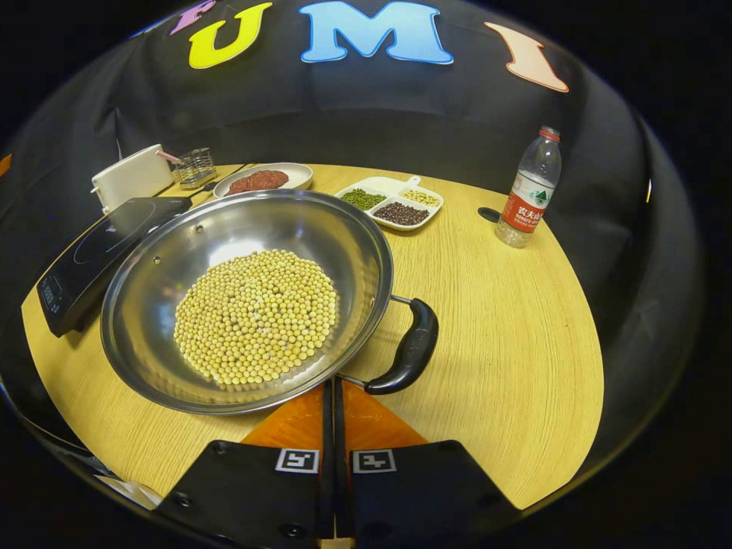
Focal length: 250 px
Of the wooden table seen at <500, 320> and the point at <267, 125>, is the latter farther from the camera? yes
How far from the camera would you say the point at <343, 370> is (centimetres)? 19.3cm
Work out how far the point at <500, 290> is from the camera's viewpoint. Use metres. 0.273m
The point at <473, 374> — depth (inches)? 7.5in
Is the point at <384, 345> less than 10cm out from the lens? no
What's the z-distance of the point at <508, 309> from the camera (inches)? 9.8in
